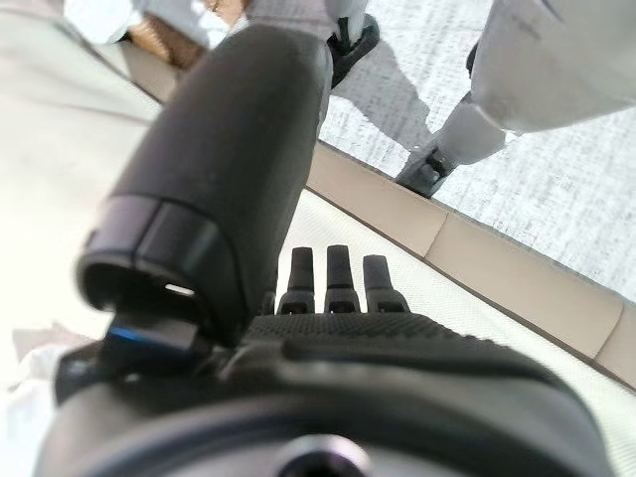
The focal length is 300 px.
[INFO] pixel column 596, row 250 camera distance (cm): 53.9
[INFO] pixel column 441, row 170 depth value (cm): 54.4
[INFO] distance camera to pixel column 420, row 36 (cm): 57.7
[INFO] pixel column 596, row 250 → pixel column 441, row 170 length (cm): 31.7
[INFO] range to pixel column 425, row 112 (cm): 58.6
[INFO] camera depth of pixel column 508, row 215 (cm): 56.6
